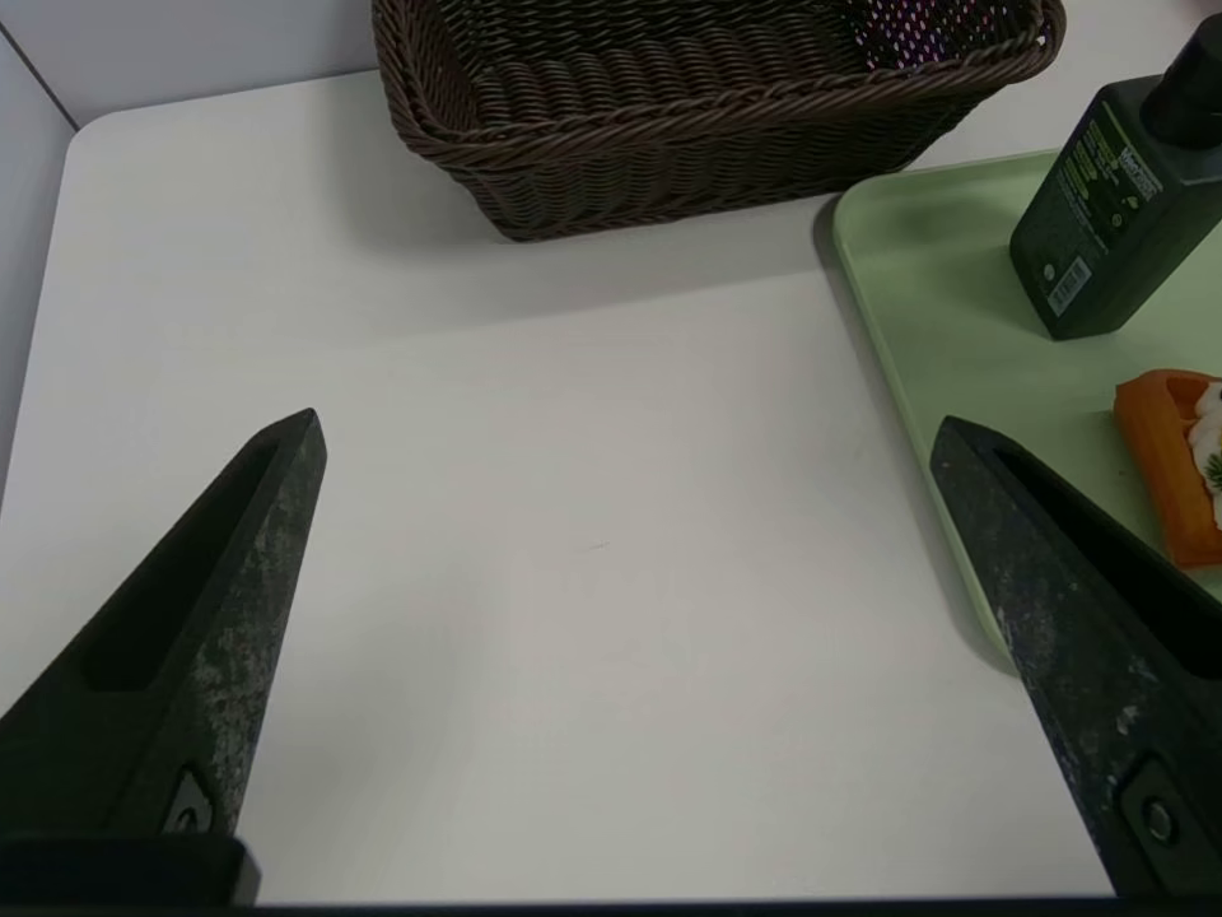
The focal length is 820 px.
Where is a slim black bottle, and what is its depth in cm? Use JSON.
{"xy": [1155, 173], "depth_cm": 30.9}
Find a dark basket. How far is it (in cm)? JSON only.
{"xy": [616, 112], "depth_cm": 34.0}
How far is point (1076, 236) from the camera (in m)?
0.36
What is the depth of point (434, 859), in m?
0.31
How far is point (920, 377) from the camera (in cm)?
38.6
